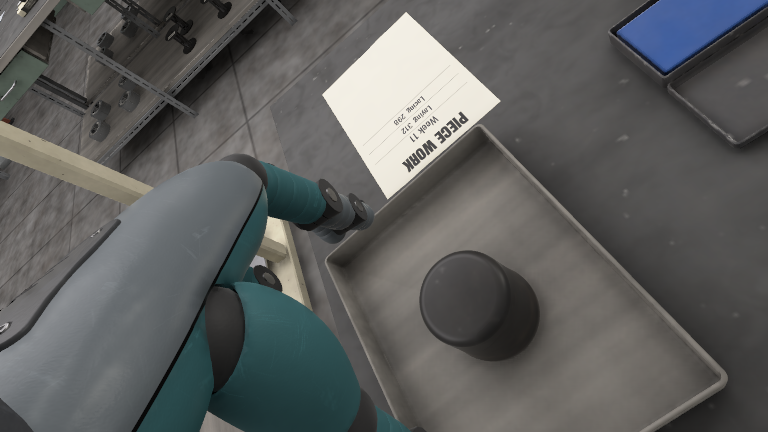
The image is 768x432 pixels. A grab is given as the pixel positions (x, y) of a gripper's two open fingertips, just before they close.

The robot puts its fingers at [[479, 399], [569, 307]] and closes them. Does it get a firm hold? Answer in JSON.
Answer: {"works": false, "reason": "slips"}

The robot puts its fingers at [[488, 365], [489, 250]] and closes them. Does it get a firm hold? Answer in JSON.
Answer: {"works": true}

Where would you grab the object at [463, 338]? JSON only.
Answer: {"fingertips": [[449, 360], [508, 253]]}

